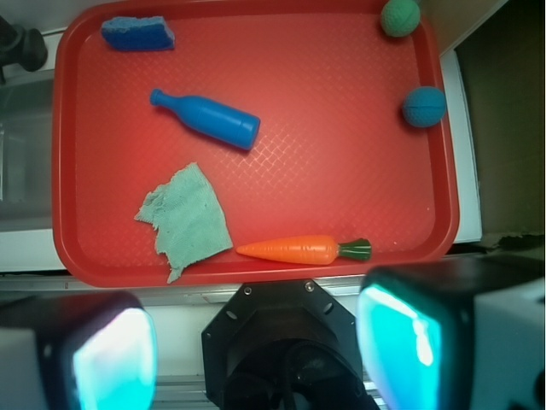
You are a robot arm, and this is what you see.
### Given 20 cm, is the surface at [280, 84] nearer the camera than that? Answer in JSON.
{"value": false}

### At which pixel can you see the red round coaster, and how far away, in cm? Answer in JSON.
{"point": null, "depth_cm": null}

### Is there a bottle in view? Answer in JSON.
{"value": true}

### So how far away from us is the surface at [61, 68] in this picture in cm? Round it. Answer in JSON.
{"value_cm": 29}

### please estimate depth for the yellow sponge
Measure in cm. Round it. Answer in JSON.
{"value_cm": null}

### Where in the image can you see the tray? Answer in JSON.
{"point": [341, 170]}

